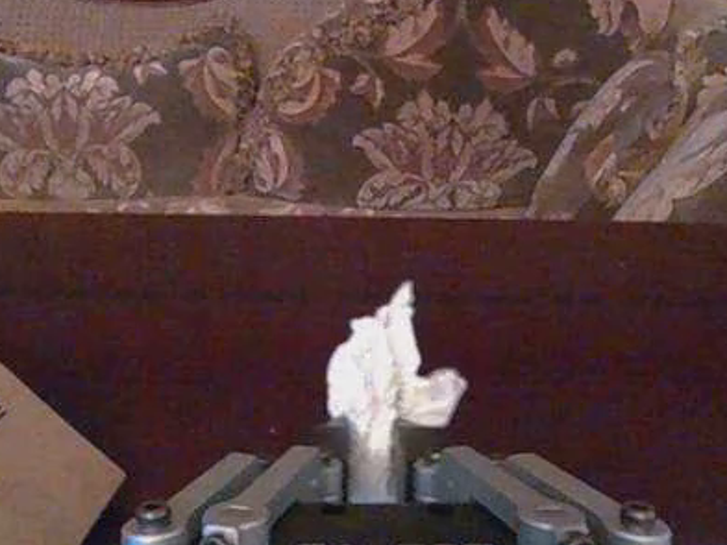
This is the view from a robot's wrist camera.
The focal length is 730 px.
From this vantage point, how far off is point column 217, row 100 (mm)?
1250 mm

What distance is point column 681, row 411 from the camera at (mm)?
251 mm

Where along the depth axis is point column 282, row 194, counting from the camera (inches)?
49.3 in

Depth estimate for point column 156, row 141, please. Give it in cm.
123.4 cm

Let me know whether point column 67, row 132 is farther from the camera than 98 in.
No

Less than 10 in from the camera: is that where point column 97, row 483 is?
Yes

